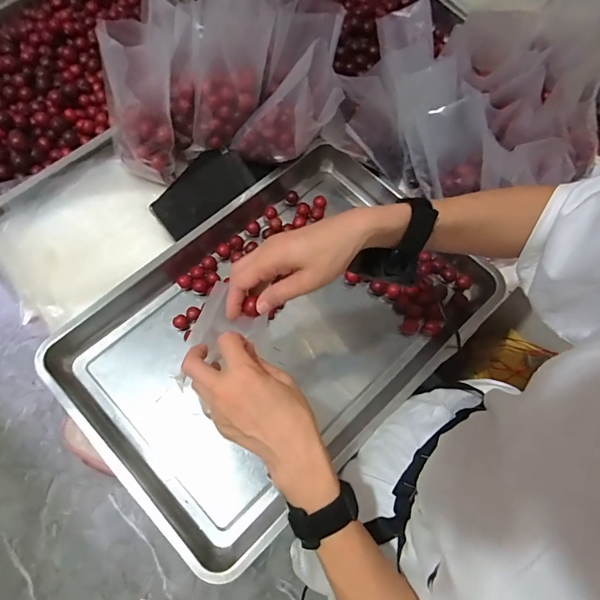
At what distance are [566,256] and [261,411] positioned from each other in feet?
0.97

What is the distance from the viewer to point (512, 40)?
0.67 m

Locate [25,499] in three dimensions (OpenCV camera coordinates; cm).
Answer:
(-90.5, 65.8, 122.3)

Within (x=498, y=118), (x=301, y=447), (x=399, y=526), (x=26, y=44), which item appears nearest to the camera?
(x=301, y=447)

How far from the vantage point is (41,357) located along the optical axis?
51.4 cm

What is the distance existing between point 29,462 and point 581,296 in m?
1.61

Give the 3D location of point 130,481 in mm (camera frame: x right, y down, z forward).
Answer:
(-214, 230, 480)

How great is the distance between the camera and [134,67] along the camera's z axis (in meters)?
0.56

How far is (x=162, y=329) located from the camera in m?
0.61

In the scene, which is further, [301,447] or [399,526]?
[399,526]

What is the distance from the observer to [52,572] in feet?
3.74

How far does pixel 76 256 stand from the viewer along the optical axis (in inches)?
24.69

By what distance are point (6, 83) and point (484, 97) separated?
0.76m

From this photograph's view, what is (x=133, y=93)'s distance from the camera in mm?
572

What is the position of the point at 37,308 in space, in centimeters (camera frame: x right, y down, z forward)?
(-38.1, 1.4, 56.7)

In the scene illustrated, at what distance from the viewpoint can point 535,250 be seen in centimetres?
43.0

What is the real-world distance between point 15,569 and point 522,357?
165.8cm

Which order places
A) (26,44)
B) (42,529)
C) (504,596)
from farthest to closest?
(42,529) > (26,44) > (504,596)

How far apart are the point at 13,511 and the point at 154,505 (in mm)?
1126

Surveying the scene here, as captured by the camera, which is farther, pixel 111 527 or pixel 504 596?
pixel 111 527

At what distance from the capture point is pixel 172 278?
25.07 inches

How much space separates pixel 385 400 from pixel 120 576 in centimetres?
121.0

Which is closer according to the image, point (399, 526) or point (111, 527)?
point (399, 526)
